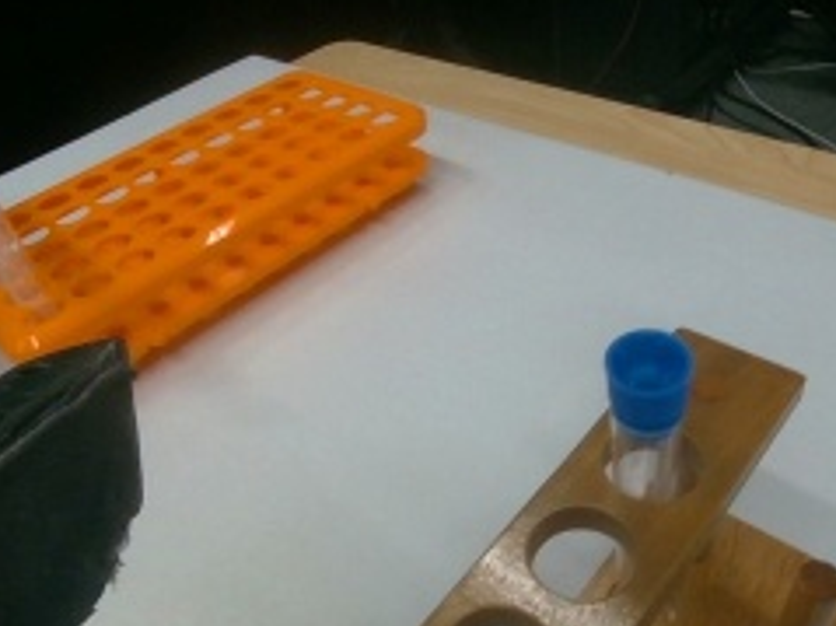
The blue-capped test tube at x=648, y=358 has a width of 1.4 centimeters.
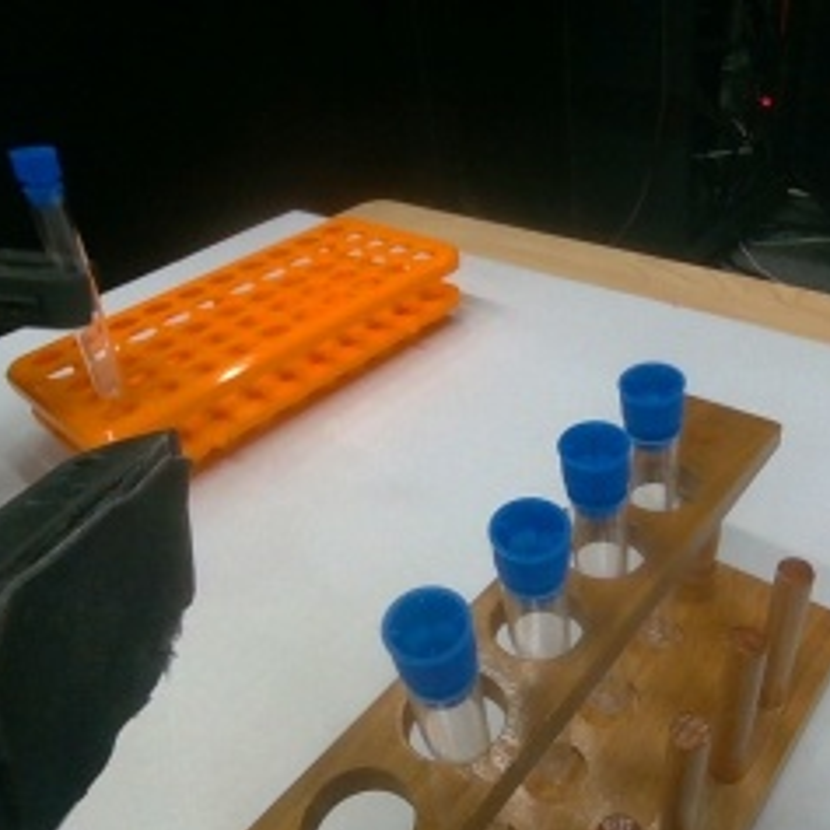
The blue-capped tube at x=429, y=639 has a width of 1.3 centimeters.
